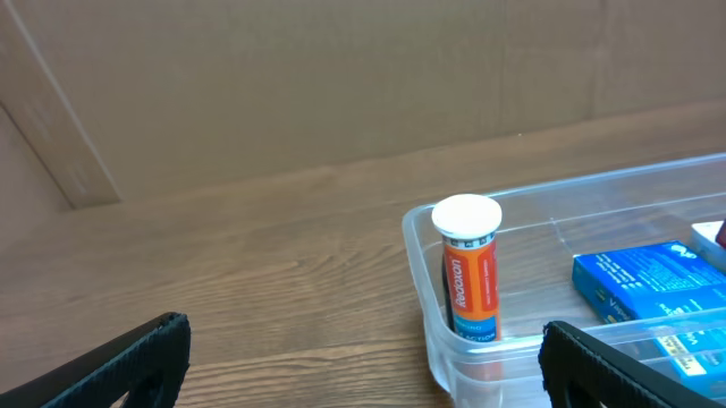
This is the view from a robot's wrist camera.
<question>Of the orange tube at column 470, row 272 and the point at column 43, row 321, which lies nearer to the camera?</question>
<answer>The orange tube at column 470, row 272.</answer>
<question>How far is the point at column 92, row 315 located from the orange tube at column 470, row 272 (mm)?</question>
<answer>Roughly 402 millimetres.</answer>
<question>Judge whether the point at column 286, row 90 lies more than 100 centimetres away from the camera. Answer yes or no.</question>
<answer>No.</answer>
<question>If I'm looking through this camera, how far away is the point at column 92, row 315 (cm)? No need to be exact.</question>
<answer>Roughly 38 centimetres.</answer>
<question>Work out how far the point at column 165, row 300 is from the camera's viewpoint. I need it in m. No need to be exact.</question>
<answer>Roughly 0.39 metres.</answer>
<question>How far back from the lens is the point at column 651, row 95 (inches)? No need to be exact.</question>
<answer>Roughly 23 inches.</answer>
